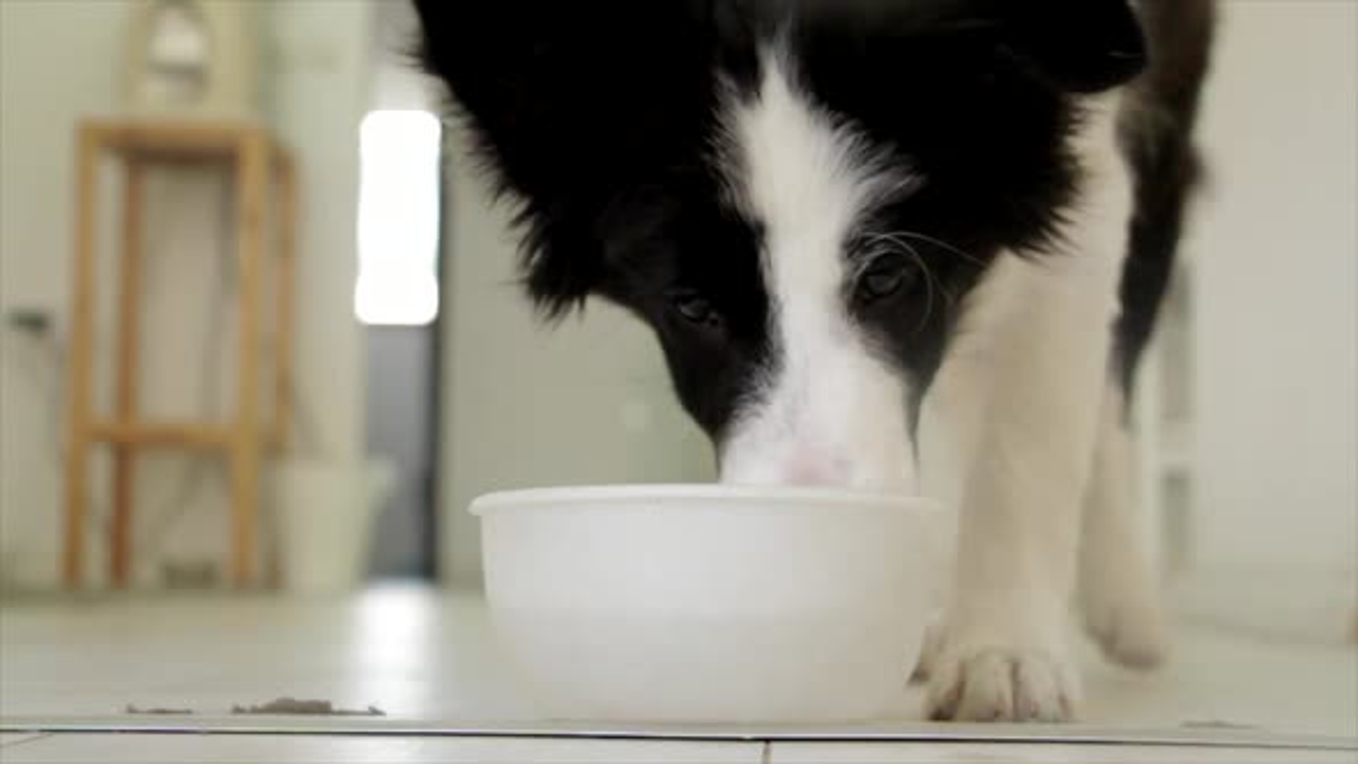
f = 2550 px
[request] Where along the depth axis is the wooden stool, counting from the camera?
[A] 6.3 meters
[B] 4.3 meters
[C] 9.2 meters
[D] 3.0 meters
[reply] B
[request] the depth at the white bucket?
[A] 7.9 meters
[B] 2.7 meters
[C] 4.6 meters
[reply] C
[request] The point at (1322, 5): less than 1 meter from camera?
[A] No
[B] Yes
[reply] A
